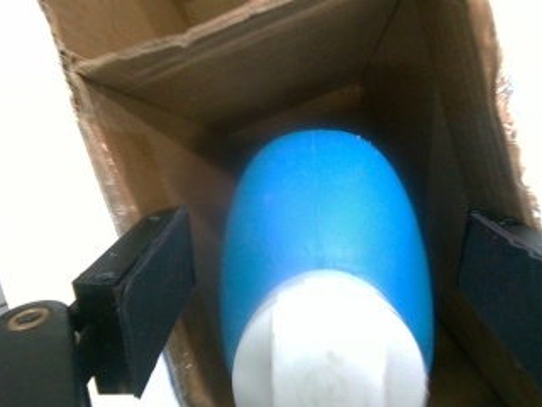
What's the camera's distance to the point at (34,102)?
The depth is 11.0 in.
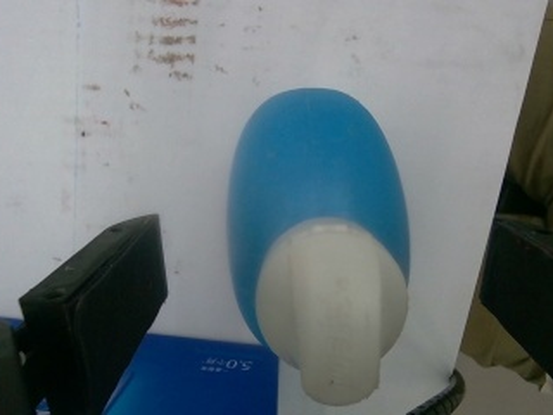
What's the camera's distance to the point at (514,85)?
The depth is 9.2 in.
